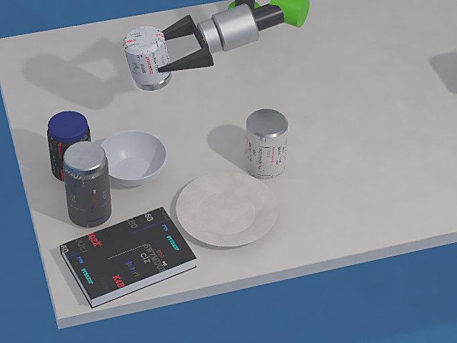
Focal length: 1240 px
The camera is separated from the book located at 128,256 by 6.8 ft.
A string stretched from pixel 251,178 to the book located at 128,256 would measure 0.9 ft.
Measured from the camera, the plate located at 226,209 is 7.2 ft away.
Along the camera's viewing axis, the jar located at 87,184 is 6.8 ft out.
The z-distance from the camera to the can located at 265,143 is 7.1 ft.
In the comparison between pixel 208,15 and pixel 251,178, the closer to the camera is pixel 251,178.
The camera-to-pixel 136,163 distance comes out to 7.4 ft.
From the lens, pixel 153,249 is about 6.9 ft away.
